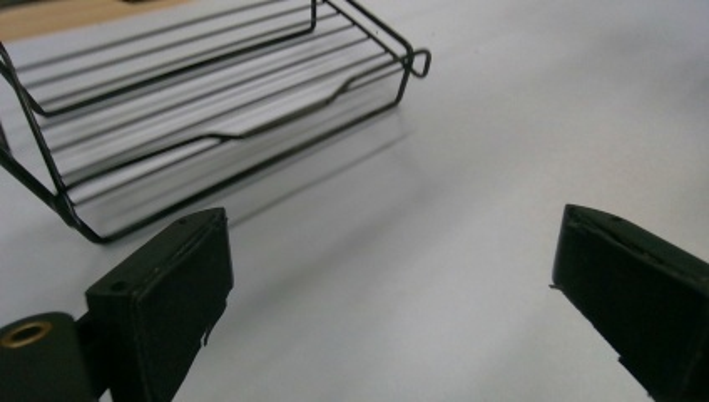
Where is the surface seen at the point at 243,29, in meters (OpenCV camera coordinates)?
(-0.090, -0.139, 0.291)

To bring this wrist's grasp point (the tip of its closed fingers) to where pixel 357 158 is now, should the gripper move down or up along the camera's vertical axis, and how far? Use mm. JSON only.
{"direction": "up", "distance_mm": 34}

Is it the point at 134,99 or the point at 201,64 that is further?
the point at 201,64

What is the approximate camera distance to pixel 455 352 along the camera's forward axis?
16.4cm

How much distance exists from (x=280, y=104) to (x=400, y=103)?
0.084 metres

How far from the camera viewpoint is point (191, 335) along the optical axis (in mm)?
73

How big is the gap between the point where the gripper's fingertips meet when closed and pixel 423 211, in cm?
9.8

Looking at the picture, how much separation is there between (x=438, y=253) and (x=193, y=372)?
0.127m

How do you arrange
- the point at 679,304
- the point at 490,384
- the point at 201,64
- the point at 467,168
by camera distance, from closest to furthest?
the point at 679,304 → the point at 490,384 → the point at 467,168 → the point at 201,64

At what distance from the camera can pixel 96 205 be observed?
190 millimetres

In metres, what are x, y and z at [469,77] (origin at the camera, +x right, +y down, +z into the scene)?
(0.089, -0.097, 0.284)

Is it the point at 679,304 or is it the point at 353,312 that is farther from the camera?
the point at 353,312

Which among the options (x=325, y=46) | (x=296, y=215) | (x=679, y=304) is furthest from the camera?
(x=325, y=46)

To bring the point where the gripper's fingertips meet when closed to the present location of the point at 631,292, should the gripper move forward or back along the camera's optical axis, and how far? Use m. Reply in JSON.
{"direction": "back", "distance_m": 0.044}

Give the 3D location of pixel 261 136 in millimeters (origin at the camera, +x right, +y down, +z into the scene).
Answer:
(-59, -41, 228)

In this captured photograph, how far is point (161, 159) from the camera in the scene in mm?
211

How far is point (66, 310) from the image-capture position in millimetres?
159

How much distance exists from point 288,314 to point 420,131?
0.478 feet

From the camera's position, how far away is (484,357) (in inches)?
6.47

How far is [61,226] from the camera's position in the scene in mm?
182

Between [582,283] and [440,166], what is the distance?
0.153m

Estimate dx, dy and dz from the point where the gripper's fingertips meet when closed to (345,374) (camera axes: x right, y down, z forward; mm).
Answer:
(-14, 67, 42)

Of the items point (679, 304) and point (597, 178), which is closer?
point (679, 304)

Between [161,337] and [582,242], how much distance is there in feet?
0.287

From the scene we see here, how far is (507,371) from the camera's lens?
16.2 cm

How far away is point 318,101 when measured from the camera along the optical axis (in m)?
0.248

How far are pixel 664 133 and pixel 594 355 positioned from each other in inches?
7.72
